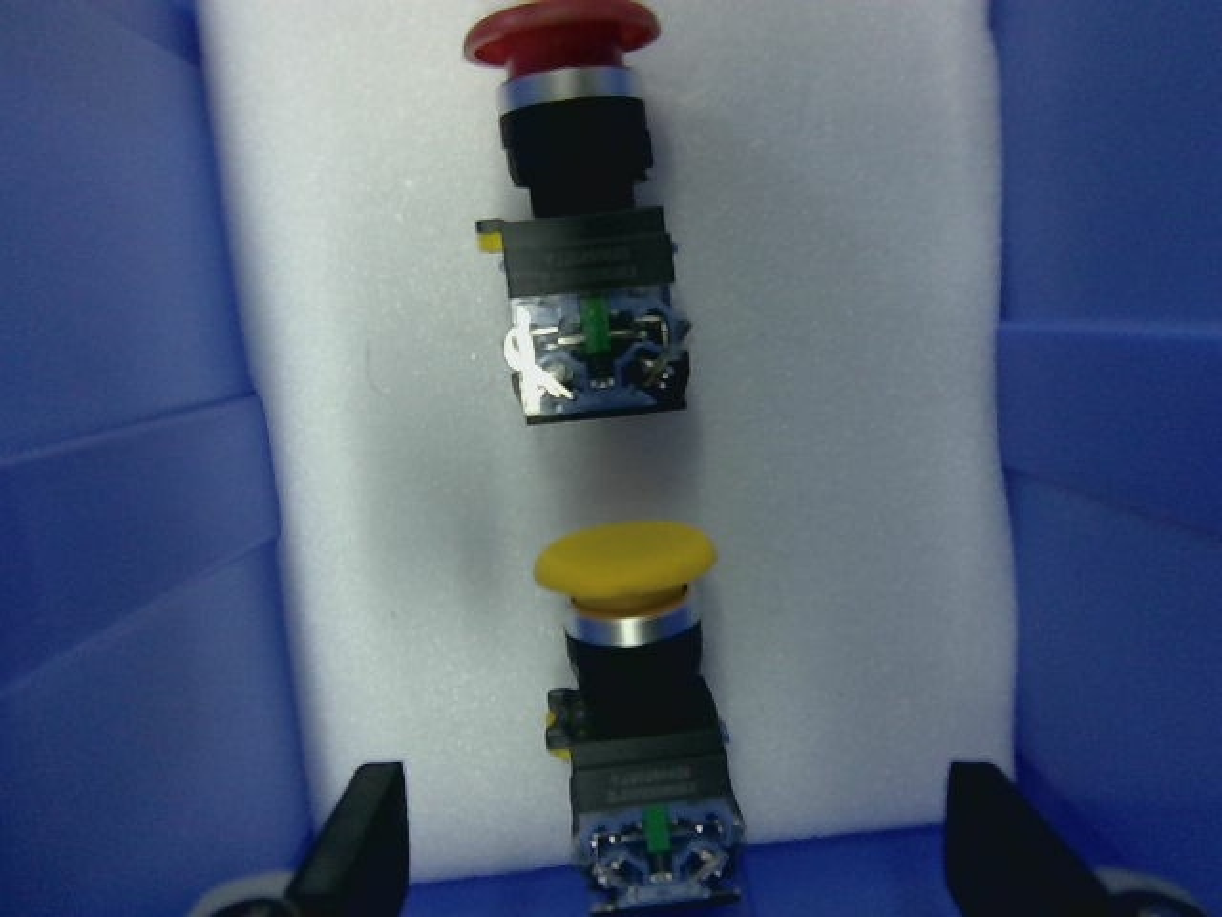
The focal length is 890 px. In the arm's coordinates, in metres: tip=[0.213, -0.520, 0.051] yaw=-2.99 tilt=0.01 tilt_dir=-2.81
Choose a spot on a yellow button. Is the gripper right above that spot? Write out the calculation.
Yellow button: pixel (632, 707)
Going straight down, the gripper lands at: (676, 731)
Gap right in the image ~ -0.009 m
Gap up in the image ~ 0.004 m
Image right, in the arm's axes = (cos(yaw), sin(yaw)) = (cos(-2.99), sin(-2.99)) = (-0.989, -0.151)
Image up, in the arm's axes = (-sin(yaw), cos(yaw)) = (0.151, -0.989)
Move = gap right * image right + gap up * image up = -0.009 * (-0.989, -0.151) + 0.004 * (0.151, -0.989) = (0.010, -0.003) m
New position = tip + move = (0.213, -0.520) + (0.010, -0.003) = (0.223, -0.523) m
Distance to move = sqrt(0.010**2 + (-0.003)**2) = 0.010 m
Lined up (within 0.02 m)? 0.010 < 0.02, so yes
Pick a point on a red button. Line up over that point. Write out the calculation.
Red button: pixel (573, 213)
Going straight down, the gripper lands at: (676, 731)
Gap right in the image ~ -0.019 m
Gap up in the image ~ 0.103 m
Image right, in the arm's axes = (cos(yaw), sin(yaw)) = (cos(-2.99), sin(-2.99)) = (-0.989, -0.151)
Image up, in the arm's axes = (-sin(yaw), cos(yaw)) = (0.151, -0.989)
Move = gap right * image right + gap up * image up = -0.019 * (-0.989, -0.151) + 0.103 * (0.151, -0.989) = (0.034, -0.099) m
New position = tip + move = (0.213, -0.520) + (0.034, -0.099) = (0.247, -0.619) m
Distance to move = sqrt(0.034**2 + (-0.099)**2) = 0.105 m
Lined up before moving (within 0.02 m)? 0.105 >= 0.02, so no
